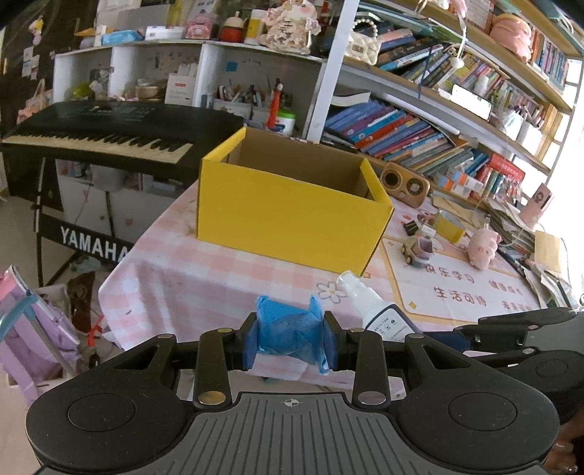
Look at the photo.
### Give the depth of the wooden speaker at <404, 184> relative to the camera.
0.66 m

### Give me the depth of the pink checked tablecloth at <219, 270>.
0.32 m

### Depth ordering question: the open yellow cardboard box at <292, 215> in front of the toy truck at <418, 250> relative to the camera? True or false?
true

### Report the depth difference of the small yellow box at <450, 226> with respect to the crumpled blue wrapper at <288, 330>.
0.44 m

